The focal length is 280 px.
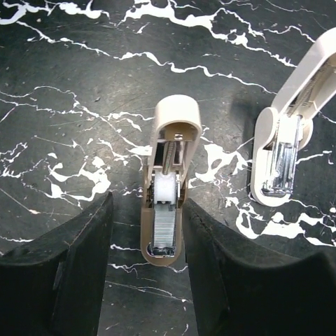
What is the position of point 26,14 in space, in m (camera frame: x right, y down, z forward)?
(-0.098, -0.106, 0.181)

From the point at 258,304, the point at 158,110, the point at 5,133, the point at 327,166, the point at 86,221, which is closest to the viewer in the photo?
the point at 258,304

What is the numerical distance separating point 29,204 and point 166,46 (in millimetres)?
144

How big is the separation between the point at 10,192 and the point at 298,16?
244 mm

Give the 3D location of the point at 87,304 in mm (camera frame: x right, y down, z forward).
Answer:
(-27, 47, 91)

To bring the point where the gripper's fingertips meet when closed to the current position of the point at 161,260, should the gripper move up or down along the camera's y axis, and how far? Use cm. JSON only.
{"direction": "down", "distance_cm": 4.0}

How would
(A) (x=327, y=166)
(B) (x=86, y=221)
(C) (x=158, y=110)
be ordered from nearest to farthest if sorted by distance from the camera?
(B) (x=86, y=221) → (C) (x=158, y=110) → (A) (x=327, y=166)

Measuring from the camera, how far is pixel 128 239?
0.184m

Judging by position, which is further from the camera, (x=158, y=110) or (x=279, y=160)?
(x=279, y=160)

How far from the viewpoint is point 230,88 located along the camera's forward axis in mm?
201

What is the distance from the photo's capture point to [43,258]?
6.6cm

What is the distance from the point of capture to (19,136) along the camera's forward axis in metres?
0.176

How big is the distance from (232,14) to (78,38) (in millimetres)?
113

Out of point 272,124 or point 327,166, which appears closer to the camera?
point 272,124

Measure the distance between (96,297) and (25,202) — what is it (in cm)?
9.9

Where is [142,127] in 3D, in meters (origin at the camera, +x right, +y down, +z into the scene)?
(-0.018, -0.028, 0.190)

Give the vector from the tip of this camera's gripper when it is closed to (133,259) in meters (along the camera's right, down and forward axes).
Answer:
(-0.011, 0.042, 0.035)

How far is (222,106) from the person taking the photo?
0.654ft

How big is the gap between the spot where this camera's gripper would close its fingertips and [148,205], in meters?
0.023

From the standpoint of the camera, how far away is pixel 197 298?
10.4 cm

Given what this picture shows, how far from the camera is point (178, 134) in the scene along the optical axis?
127 millimetres

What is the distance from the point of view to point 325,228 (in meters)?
0.207

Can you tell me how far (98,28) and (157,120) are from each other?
0.107 meters

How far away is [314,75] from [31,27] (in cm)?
18.2

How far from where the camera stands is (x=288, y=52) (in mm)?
210

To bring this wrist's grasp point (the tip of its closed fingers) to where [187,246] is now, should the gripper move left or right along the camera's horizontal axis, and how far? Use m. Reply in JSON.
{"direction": "right", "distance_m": 0.021}

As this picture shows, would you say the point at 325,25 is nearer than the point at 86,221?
No
